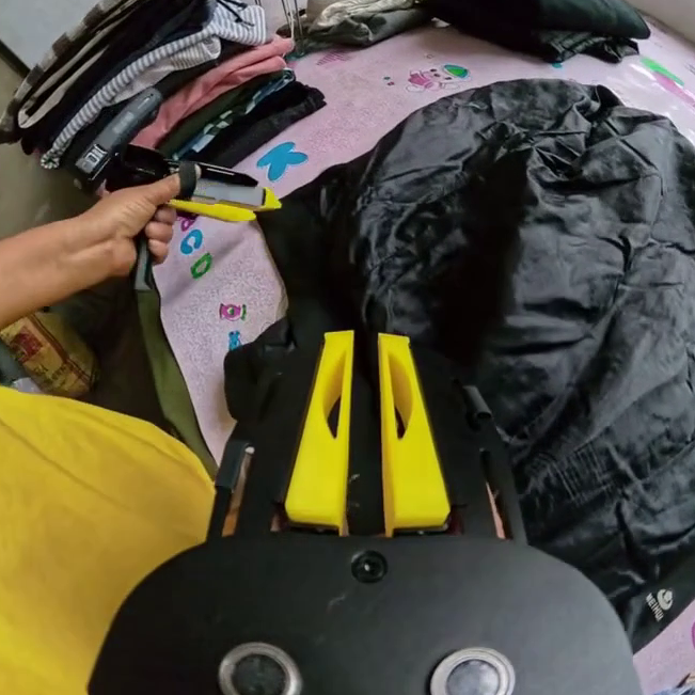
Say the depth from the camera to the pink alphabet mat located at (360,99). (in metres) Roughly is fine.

0.44 m.

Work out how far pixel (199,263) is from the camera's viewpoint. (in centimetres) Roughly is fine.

42 cm.

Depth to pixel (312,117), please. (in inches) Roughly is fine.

18 in.

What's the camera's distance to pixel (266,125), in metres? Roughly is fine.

0.44 m.

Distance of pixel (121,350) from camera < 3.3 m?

Yes.

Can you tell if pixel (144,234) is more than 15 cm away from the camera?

Yes.

